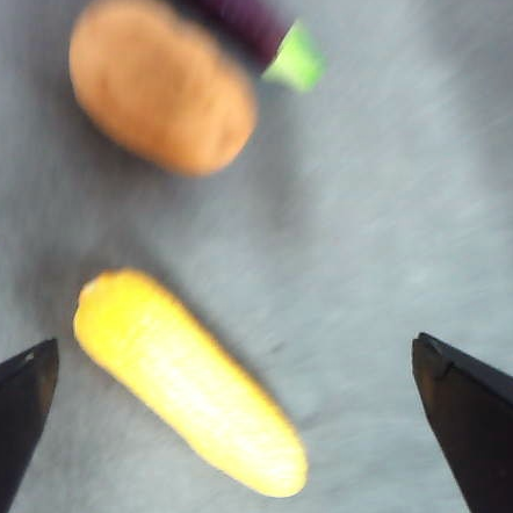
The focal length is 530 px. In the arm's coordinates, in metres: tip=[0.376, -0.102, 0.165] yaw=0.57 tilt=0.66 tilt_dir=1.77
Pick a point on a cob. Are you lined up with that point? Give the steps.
Cob: pixel (192, 381)
Spot straight below the gripper: (172, 365)
Offset right in the picture: about 0.009 m
Offset up in the picture: about -0.007 m
Picture right, in the arm's axes = (cos(yaw), sin(yaw)) = (cos(0.57), sin(0.57)) = (0.842, 0.540)
Picture up, in the arm's axes = (-sin(yaw), cos(yaw)) = (-0.540, 0.842)
Move = offset right * picture right + offset up * picture up = 0.009 * (0.842, 0.540) + (-0.007) * (-0.540, 0.842) = (0.011, -0.001) m
Goal = tip + move = (0.376, -0.102) + (0.011, -0.001) = (0.387, -0.103) m
Distance to move = sqrt(0.011^2 + (-0.001)^2) = 0.011 m
Lined up (within 0.02 m)? 0.011 < 0.02, so yes
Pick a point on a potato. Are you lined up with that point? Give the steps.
Potato: pixel (161, 81)
Spot straight below the gripper: (172, 365)
Offset right in the picture: about -0.011 m
Offset up in the picture: about 0.127 m
Picture right, in the arm's axes = (cos(yaw), sin(yaw)) = (cos(0.57), sin(0.57)) = (0.842, 0.540)
Picture up, in the arm's axes = (-sin(yaw), cos(yaw)) = (-0.540, 0.842)
Move = offset right * picture right + offset up * picture up = -0.011 * (0.842, 0.540) + 0.127 * (-0.540, 0.842) = (-0.078, 0.101) m
Goal = tip + move = (0.376, -0.102) + (-0.078, 0.101) = (0.298, -0.001) m
Distance to move = sqrt((-0.078)^2 + 0.101^2) = 0.128 m
Lined up (within 0.02 m)? 0.128 >= 0.02, so no
